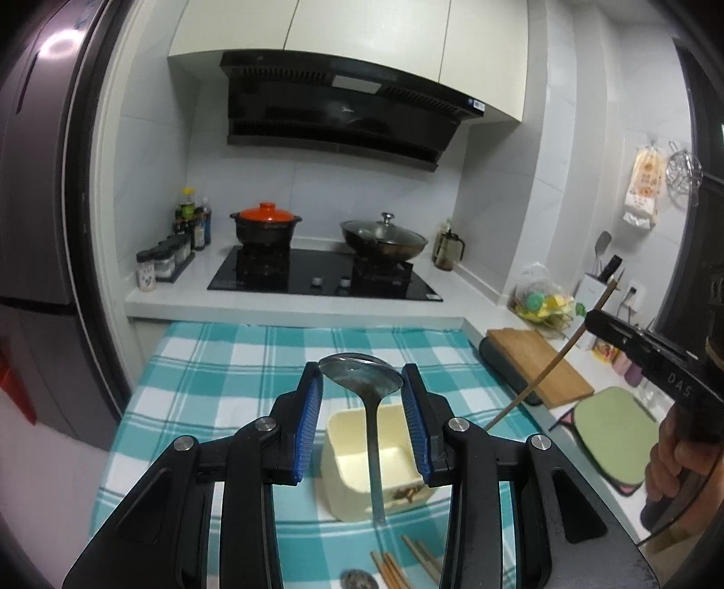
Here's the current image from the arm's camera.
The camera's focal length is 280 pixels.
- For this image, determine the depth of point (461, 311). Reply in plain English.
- Around 871 mm.
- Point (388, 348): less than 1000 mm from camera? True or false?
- True
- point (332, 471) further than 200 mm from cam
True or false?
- True
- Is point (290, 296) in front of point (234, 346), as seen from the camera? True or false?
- False
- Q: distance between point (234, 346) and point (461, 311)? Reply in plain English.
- roughly 686 mm
